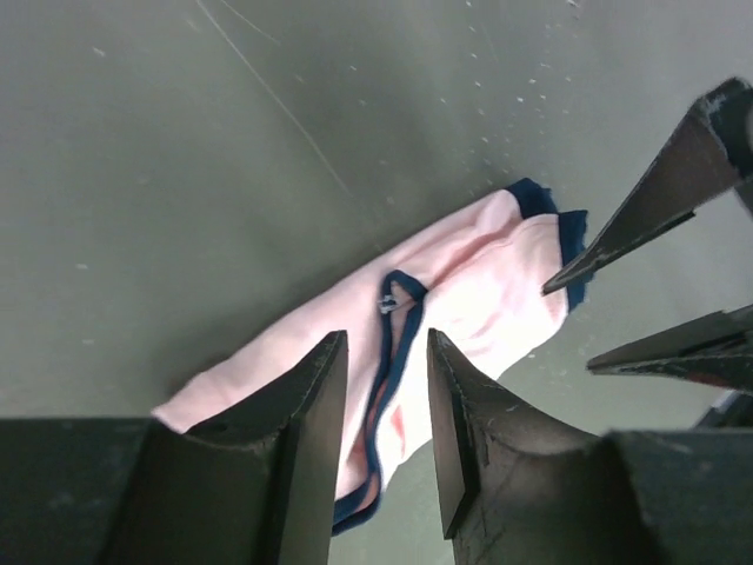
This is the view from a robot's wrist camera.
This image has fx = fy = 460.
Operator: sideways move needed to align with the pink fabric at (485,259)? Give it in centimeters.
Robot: 4.8 centimetres right
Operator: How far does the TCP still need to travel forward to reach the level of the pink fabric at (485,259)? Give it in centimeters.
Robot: 7.2 centimetres
